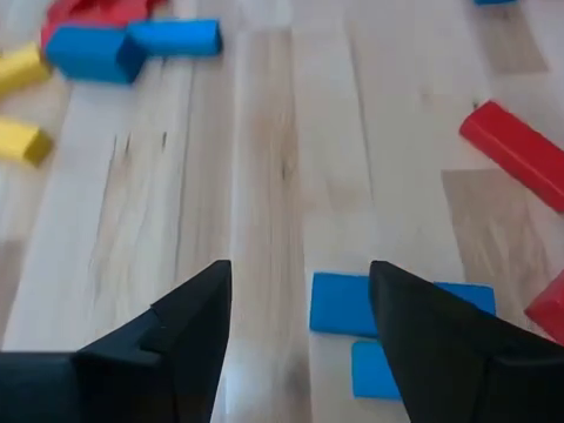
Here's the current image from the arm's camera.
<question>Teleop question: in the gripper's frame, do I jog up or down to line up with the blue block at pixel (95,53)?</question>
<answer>up</answer>
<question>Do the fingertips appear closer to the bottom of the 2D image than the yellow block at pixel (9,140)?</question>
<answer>yes</answer>
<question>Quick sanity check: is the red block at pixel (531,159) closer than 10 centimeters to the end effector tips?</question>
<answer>no</answer>
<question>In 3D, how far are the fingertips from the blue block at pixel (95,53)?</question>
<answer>25.2 centimeters</answer>
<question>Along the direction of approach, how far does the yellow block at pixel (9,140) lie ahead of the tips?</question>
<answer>16.9 centimeters</answer>
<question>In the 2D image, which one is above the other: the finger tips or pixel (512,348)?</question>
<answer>the finger tips</answer>
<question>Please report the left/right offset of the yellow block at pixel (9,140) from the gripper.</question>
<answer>19.2 centimeters left</answer>
